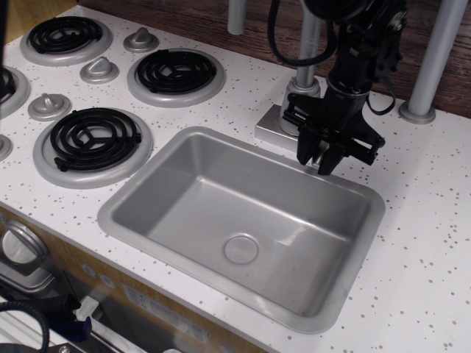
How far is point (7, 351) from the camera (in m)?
0.258
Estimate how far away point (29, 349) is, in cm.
25.8
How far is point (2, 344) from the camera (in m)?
0.260
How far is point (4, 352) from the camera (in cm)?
25.7
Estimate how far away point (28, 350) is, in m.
0.258
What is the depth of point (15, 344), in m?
0.260
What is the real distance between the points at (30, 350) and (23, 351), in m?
0.004
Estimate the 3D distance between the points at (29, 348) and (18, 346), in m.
0.007
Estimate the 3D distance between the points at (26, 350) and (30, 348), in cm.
0.2
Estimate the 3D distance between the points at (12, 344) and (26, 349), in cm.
1.0
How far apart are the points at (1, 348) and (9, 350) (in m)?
0.005
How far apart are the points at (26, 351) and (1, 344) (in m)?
0.017
